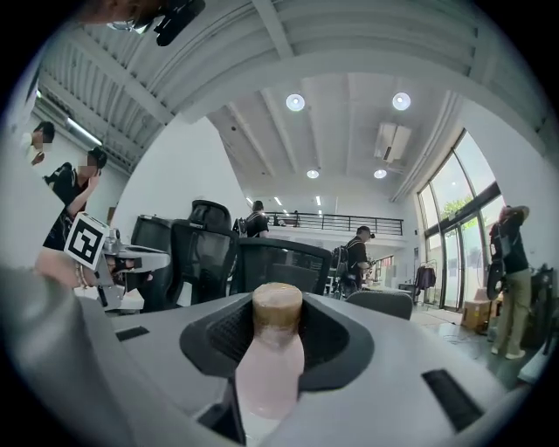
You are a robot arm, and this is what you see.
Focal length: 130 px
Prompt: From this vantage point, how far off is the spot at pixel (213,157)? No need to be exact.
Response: Around 2.45 meters.

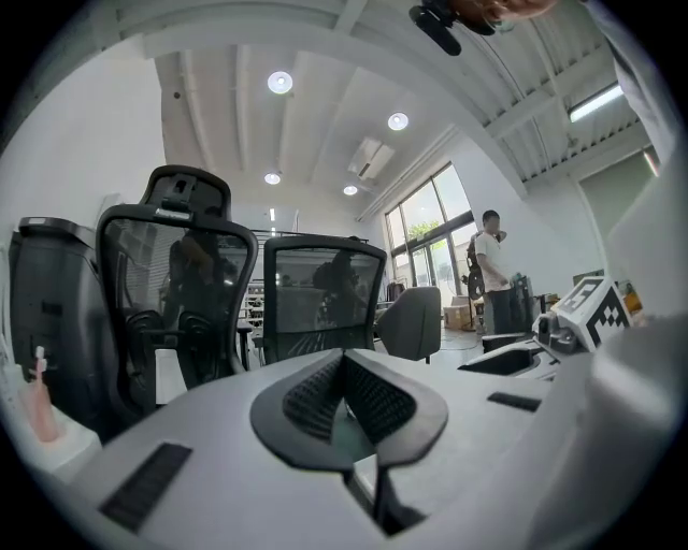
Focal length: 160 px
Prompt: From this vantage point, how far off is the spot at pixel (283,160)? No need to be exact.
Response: Around 4.60 meters.

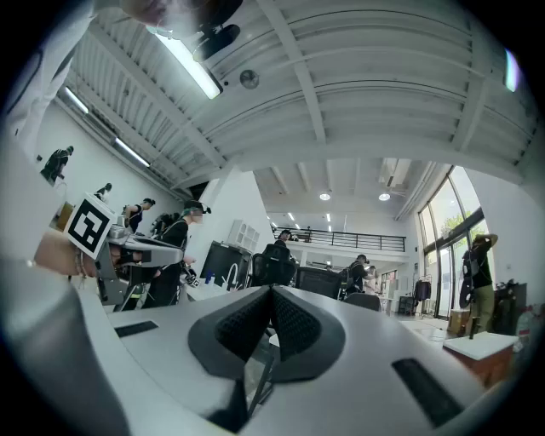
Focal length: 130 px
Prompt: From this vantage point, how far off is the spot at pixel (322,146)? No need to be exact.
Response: Around 1.41 meters.

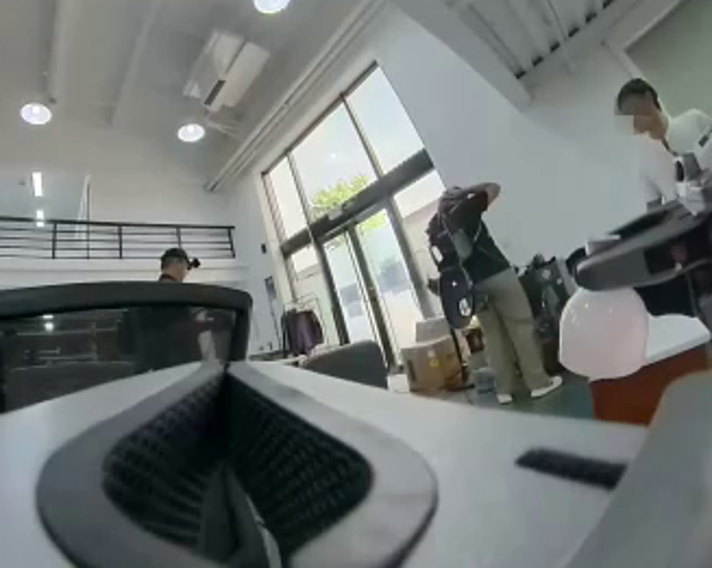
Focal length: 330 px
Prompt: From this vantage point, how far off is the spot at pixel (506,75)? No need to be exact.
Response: Around 2.75 meters.

